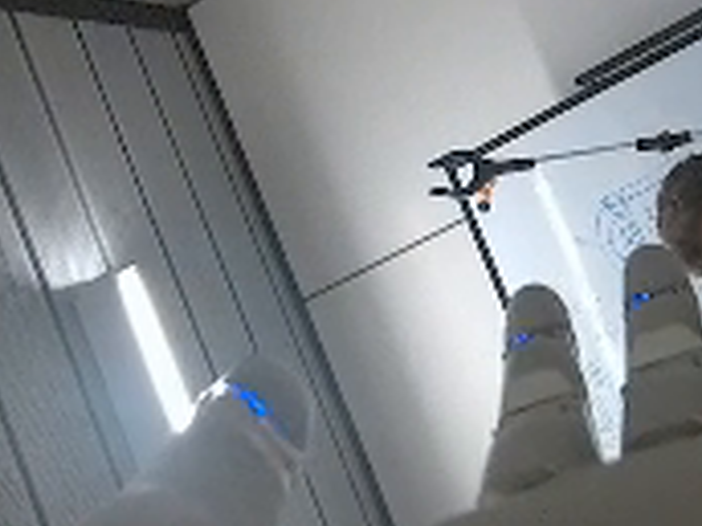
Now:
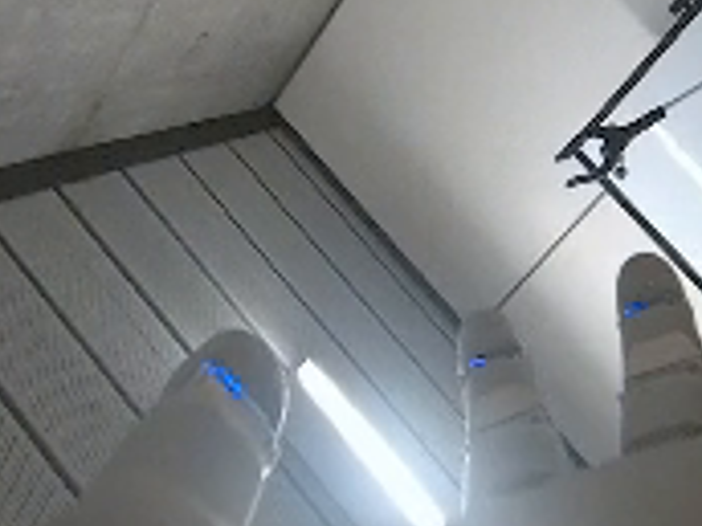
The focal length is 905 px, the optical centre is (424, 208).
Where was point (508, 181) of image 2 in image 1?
[384, 172]
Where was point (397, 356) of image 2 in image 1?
[222, 293]
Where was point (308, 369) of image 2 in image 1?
[128, 273]
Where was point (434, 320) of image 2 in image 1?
[273, 277]
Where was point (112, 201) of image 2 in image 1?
out of view
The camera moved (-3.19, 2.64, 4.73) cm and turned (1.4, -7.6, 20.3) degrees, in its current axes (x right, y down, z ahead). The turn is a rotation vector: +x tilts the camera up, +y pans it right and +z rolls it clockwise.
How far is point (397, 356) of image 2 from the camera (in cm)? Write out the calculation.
Match in image 1: (222, 293)
Lens distortion: small, but non-square pixels can throw off triangulation
Estimated depth ≈ 229.9 cm
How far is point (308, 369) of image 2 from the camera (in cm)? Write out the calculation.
Match in image 1: (128, 273)
Lens distortion: small, but non-square pixels can throw off triangulation
Estimated depth ≈ 192.0 cm
